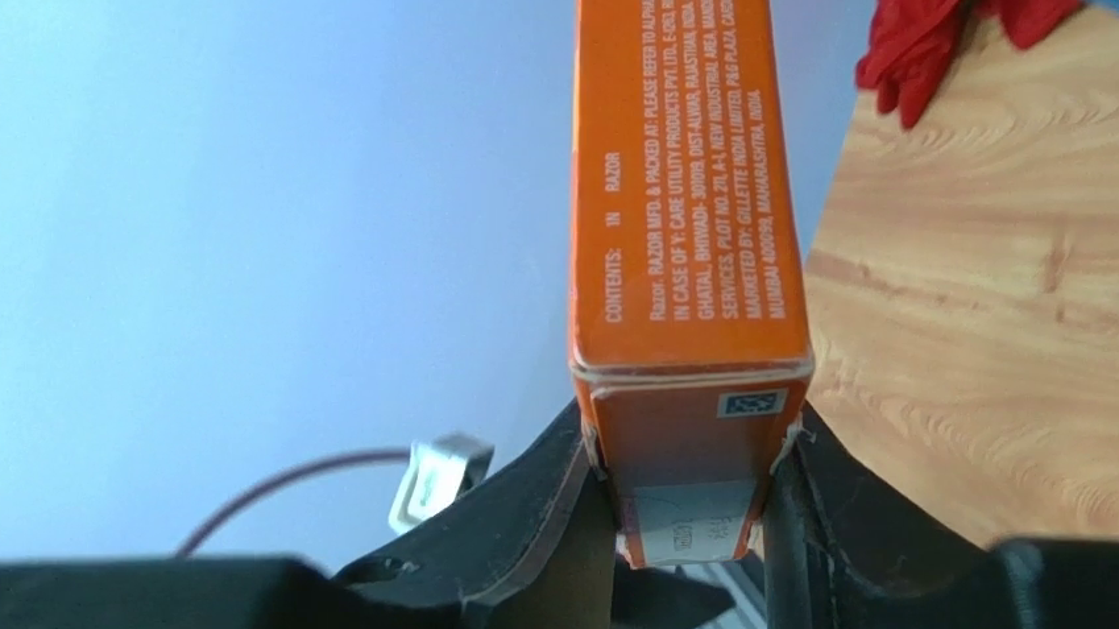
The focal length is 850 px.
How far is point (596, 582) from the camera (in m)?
0.105
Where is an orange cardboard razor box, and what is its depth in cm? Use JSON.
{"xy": [688, 314], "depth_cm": 8.5}
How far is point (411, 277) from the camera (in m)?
0.758
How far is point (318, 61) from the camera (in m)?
0.707
